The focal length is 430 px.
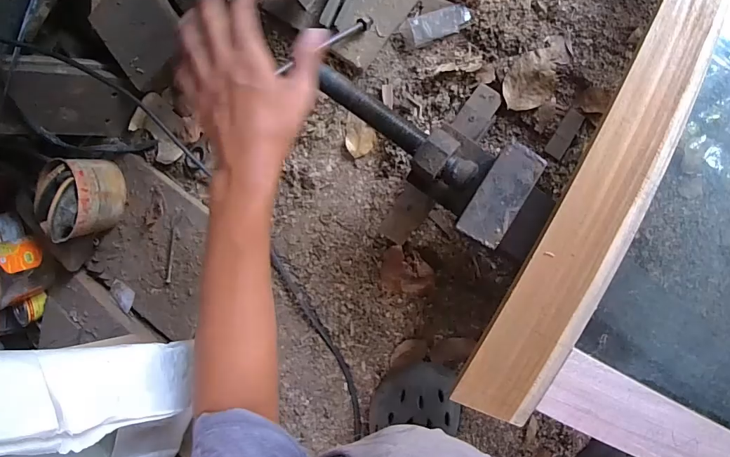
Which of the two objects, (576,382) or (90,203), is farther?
(90,203)

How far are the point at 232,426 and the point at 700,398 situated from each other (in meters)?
0.454

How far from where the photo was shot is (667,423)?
32.2 cm

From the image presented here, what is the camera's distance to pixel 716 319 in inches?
17.54

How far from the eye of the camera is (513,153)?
37.3 cm

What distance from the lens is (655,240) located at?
1.539ft

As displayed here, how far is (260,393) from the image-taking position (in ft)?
1.154

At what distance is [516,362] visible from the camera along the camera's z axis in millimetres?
361

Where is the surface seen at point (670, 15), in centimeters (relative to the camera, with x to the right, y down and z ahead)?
(31.0, -23.6, 33.3)

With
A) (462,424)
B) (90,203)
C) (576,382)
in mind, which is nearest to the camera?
(576,382)

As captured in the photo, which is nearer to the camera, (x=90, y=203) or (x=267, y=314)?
(x=267, y=314)

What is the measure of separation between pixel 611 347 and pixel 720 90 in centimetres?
42.9

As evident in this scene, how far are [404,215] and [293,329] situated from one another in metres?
0.226

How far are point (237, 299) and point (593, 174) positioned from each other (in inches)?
13.03

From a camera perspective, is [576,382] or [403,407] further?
[403,407]

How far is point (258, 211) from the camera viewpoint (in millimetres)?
344

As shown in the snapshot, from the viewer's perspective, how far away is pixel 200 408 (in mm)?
340

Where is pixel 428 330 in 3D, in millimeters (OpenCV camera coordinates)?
(84, 138, 568)

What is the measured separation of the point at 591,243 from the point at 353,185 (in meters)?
0.321

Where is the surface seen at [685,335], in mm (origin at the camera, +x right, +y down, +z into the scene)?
(311, 108, 330)

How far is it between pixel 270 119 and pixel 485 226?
0.686 ft

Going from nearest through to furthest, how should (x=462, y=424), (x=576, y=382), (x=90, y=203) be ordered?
(x=576, y=382) < (x=90, y=203) < (x=462, y=424)

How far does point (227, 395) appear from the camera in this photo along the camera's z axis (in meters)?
0.339
